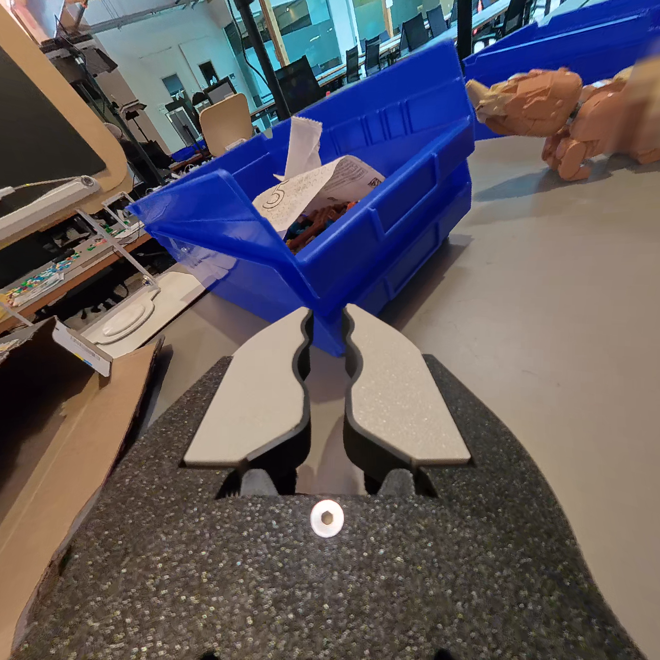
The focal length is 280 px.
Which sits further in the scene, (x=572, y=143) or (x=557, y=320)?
(x=572, y=143)

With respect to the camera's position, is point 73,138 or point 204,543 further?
point 73,138

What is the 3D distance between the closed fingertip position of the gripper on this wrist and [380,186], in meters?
0.10

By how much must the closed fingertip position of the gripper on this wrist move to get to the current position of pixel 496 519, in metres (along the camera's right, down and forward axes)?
(0.032, 0.046, -0.091)

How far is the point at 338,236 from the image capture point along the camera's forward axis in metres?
0.16

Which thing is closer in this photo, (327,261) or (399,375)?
(399,375)

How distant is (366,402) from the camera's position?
0.254 ft

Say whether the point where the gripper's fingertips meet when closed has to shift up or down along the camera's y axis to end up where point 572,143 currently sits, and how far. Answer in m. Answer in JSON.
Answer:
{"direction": "up", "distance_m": 0.171}

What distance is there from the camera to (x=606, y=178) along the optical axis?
0.902 ft

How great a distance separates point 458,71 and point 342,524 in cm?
28.9

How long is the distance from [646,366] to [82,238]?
3.15 meters

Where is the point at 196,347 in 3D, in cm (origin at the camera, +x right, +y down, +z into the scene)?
(-14.8, 1.9, 30.7)

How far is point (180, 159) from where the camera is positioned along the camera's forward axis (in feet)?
12.19

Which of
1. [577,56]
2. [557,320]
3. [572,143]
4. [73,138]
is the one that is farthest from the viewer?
[577,56]

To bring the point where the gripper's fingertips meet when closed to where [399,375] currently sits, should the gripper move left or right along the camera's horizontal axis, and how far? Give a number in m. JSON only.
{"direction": "right", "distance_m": 0.023}

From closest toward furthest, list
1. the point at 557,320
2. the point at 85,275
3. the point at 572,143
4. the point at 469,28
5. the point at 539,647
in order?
the point at 539,647, the point at 557,320, the point at 572,143, the point at 469,28, the point at 85,275

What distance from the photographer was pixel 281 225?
0.25m

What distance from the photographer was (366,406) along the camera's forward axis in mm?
76

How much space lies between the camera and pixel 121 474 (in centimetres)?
6.0

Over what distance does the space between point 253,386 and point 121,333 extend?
0.39 m

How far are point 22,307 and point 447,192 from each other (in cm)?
165.6

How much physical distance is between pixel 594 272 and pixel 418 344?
0.454ft

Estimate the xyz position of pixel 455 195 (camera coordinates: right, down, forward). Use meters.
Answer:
(0.107, -0.115, 0.236)

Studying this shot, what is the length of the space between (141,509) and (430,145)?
0.832 feet

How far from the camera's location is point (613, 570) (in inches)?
4.21

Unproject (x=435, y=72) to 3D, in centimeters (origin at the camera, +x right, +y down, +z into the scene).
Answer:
(8.1, -19.9, 21.3)

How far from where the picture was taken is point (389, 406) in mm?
76
